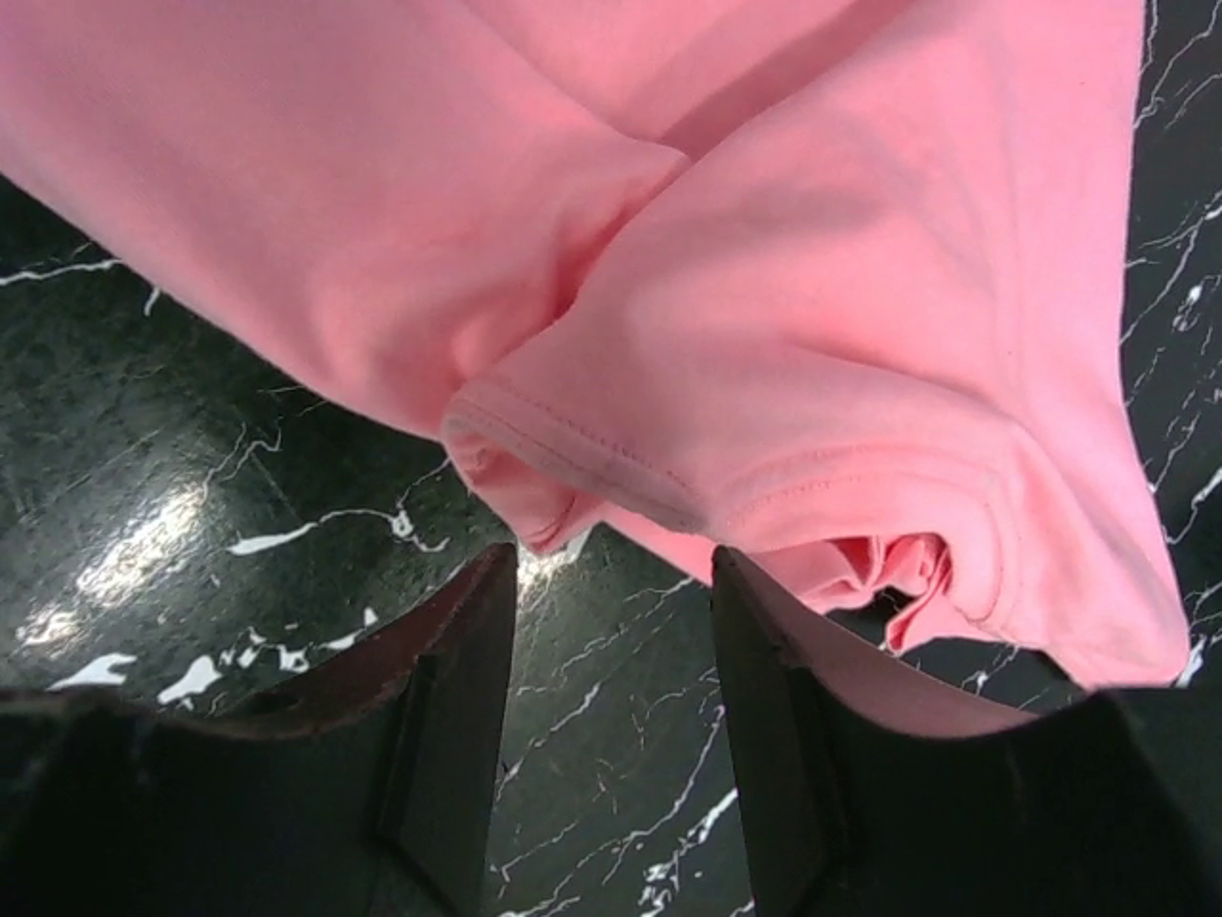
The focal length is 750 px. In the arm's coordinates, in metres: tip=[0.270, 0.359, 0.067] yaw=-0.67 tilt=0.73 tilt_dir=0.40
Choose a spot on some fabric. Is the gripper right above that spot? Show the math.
Fabric: at (753, 276)
Where the gripper would land: (576, 534)
Gap right in the picture ≈ 0.034 m
Gap up in the picture ≈ 0.055 m
Picture right, in the arm's axes = (cos(yaw), sin(yaw)) = (cos(-0.67), sin(-0.67)) = (0.784, -0.621)
Picture up, in the arm's axes = (-sin(yaw), cos(yaw)) = (0.621, 0.784)
Move = gap right × picture right + gap up × picture up = 0.034 × (0.784, -0.621) + 0.055 × (0.621, 0.784) = (0.061, 0.022) m
Target = tip + move = (0.270, 0.359) + (0.061, 0.022) = (0.331, 0.381) m
Distance to move = √(0.061² + 0.022²) = 0.065 m
Lined up (within 0.02 m)? 0.065 ≥ 0.02, so no
